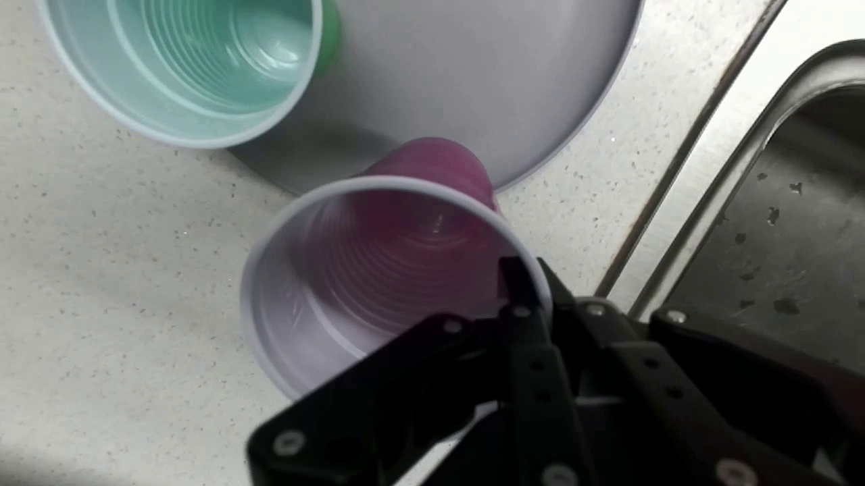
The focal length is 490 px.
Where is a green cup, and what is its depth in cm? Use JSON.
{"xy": [203, 67], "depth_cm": 23.1}
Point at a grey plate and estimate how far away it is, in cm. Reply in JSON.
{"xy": [486, 75], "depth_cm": 28.0}
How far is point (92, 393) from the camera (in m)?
0.35
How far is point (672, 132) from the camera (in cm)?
29.8
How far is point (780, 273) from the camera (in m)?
0.47
